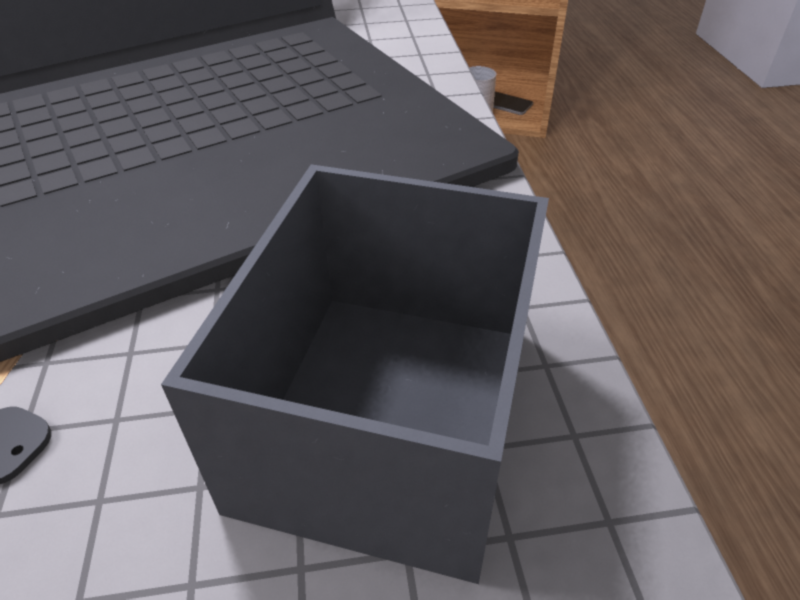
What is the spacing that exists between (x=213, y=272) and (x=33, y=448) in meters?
0.094

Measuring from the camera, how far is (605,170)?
1.493 m

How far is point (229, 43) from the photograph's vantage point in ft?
1.410

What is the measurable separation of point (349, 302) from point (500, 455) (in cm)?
13.4

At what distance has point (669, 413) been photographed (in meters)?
0.998

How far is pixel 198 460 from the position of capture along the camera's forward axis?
17.6 cm

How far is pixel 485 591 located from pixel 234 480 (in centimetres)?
7.8

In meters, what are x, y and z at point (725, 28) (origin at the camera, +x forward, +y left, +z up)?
(1.900, -0.977, 0.815)

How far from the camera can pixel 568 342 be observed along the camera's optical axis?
24.8 centimetres

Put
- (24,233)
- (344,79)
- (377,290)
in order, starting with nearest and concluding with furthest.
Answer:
(377,290), (24,233), (344,79)

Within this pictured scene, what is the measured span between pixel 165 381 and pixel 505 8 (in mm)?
1457

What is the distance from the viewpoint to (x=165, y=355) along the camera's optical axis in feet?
0.808

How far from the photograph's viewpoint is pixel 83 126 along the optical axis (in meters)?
0.350

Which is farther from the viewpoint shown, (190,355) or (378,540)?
(378,540)

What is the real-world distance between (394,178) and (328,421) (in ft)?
0.326

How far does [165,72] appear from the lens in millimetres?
397

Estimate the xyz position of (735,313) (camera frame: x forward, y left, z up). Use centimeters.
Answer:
(115.3, -61.1, -2.5)

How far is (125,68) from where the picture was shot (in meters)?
0.404

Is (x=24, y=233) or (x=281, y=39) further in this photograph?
(x=281, y=39)

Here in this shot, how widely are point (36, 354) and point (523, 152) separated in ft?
4.704

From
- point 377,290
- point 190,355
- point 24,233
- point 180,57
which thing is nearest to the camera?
point 190,355

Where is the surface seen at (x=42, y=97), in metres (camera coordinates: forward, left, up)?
(0.375, 0.212, 0.120)

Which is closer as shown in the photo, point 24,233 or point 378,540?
point 378,540
